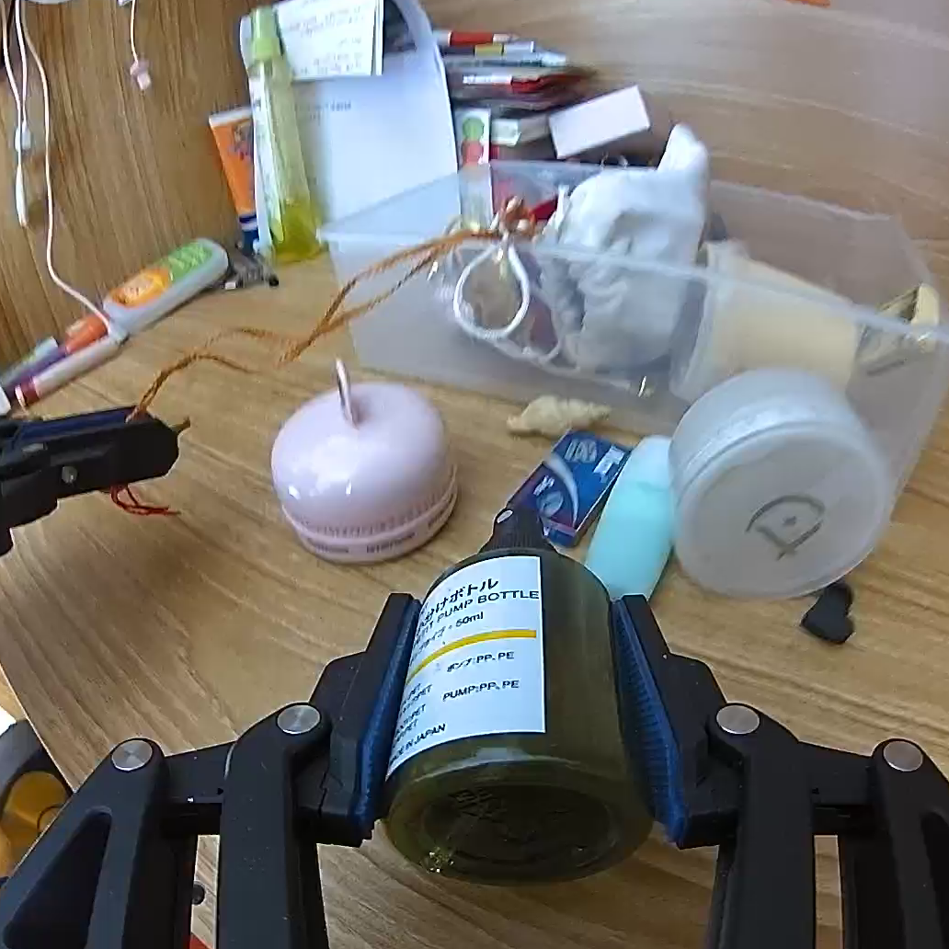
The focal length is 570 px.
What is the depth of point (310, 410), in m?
0.181
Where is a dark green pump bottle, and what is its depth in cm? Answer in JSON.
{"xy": [513, 780], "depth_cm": 7.0}
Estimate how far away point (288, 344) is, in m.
0.305
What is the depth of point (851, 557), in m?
0.144
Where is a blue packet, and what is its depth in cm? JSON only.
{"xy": [575, 477], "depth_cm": 19.8}
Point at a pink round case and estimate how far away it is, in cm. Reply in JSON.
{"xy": [360, 461], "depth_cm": 16.3}
